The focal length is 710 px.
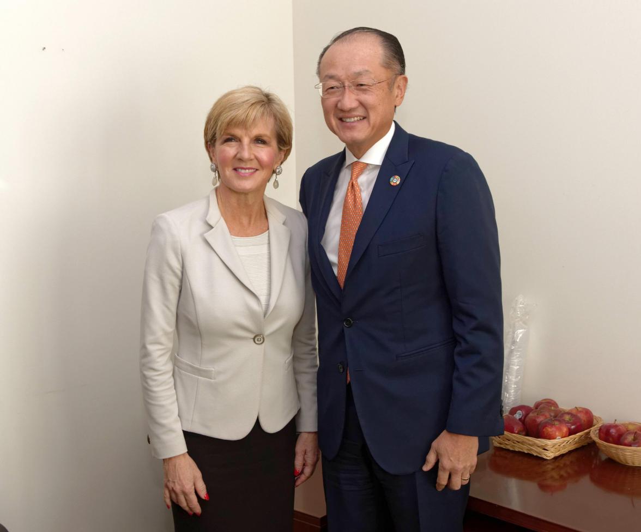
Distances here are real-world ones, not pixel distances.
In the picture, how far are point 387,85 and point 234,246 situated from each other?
54cm

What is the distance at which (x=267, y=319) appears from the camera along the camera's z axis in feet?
5.77

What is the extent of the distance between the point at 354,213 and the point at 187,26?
4.08 feet

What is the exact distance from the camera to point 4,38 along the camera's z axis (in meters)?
1.99

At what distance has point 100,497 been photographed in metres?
2.30

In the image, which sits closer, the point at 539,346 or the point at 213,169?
the point at 213,169

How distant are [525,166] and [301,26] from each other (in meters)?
1.19

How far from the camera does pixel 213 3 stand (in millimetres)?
2635

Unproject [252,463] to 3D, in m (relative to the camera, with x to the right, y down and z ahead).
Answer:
(-0.17, 0.50, 1.78)

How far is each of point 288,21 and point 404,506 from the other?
2.12 meters

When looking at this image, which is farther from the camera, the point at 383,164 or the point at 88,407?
the point at 88,407

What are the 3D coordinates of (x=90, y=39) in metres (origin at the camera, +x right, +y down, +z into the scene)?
(-0.72, -0.71, 2.20)

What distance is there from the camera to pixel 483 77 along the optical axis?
246cm

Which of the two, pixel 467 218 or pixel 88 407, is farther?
pixel 88 407

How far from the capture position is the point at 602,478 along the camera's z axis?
6.68ft

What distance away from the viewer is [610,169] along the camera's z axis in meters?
2.21

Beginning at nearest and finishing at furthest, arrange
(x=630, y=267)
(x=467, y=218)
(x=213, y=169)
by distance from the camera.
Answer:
(x=467, y=218), (x=213, y=169), (x=630, y=267)

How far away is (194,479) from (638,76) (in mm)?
1721

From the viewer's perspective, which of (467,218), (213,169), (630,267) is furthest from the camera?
(630,267)

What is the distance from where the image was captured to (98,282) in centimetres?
227

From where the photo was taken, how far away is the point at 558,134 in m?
2.30

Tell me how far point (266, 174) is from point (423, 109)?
3.43 feet

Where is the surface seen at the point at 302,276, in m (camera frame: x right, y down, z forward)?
(-0.05, 0.03, 1.87)
